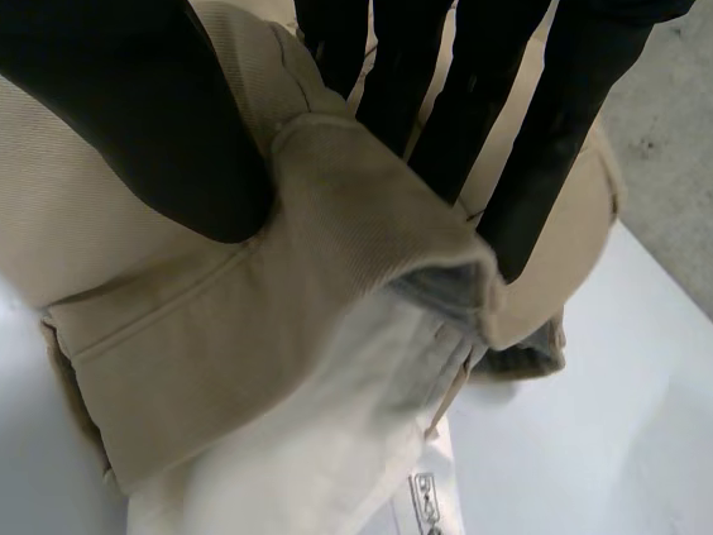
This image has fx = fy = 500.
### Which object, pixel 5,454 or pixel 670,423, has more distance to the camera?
pixel 670,423

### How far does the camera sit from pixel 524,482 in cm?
24.4 cm

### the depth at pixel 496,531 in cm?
21.9 cm

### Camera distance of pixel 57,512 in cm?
14.6 cm

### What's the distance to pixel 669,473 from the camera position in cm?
31.9 cm

